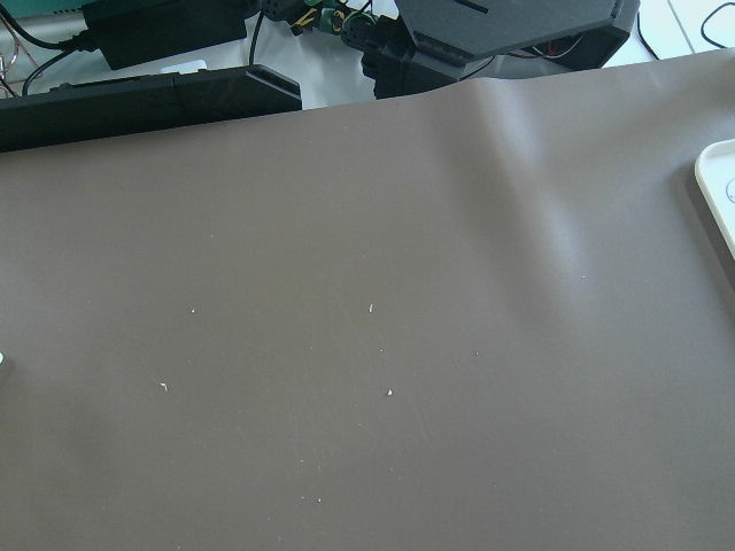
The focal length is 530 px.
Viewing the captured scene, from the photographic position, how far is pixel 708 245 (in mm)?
491

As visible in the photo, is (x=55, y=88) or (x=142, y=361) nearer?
(x=142, y=361)

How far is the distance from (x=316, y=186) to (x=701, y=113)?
0.396 meters

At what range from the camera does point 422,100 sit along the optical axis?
51.7cm

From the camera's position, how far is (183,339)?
432 mm

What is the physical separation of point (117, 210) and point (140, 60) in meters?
0.251

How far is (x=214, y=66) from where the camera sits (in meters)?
0.631

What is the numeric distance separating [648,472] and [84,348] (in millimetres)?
460

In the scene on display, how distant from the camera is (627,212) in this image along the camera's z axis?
1.626 feet

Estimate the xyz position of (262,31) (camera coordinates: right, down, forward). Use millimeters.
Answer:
(-128, -301, 649)

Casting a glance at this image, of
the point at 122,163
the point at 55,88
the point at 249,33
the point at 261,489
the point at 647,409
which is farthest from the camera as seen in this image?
the point at 249,33

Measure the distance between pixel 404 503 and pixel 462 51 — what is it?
410mm

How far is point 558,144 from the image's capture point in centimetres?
51.3

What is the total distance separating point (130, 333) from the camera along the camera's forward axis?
0.430m

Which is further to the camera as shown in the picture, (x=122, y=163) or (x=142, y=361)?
(x=122, y=163)

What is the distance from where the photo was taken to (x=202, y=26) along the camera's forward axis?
611 millimetres

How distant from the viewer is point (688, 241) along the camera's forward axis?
49.1 centimetres

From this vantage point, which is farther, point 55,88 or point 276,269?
point 55,88

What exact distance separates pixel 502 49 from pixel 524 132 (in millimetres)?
86

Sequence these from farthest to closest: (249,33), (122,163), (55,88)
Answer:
(249,33) > (55,88) > (122,163)

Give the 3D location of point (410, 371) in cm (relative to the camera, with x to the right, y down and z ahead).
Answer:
(3.5, 7.6, 43.6)

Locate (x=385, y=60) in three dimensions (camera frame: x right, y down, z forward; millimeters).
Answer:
(18, -225, 550)

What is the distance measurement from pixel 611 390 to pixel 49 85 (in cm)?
65.2
